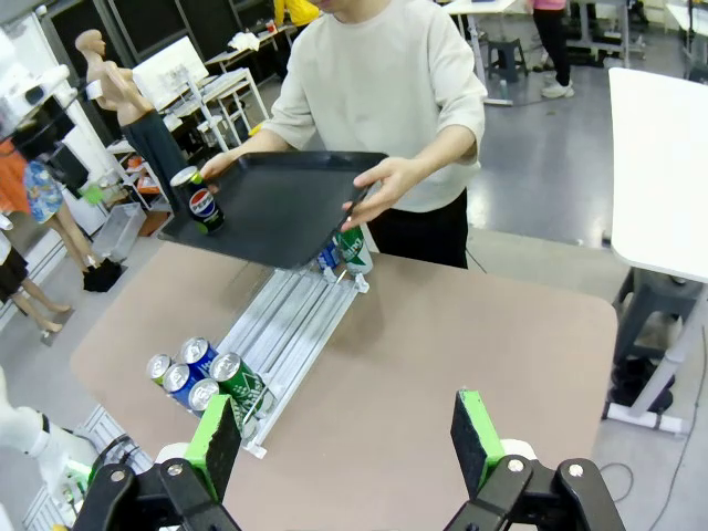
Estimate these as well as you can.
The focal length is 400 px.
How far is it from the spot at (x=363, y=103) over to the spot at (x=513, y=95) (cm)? 296
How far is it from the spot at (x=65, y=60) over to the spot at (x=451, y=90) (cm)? 435
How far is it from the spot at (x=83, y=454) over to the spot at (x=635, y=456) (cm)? 179
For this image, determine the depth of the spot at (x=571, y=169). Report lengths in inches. 88
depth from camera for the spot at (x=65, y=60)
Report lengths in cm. 296
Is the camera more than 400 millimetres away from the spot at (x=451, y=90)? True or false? True.
